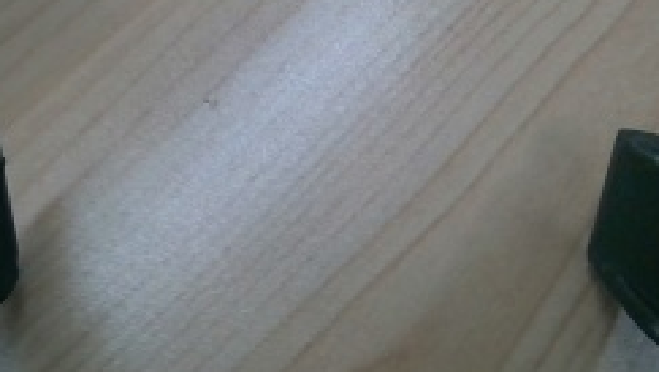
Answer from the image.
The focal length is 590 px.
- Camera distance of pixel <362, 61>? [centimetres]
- 11.3 cm
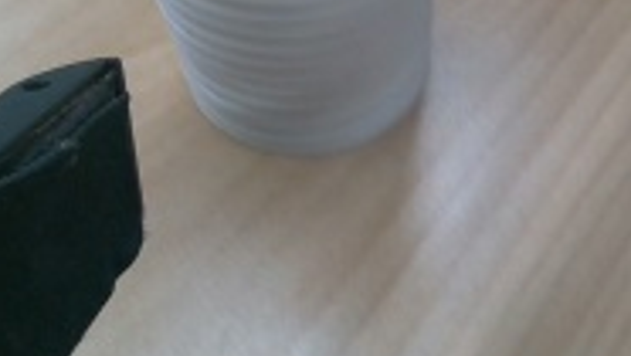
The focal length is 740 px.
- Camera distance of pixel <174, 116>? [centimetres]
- 21.7 cm
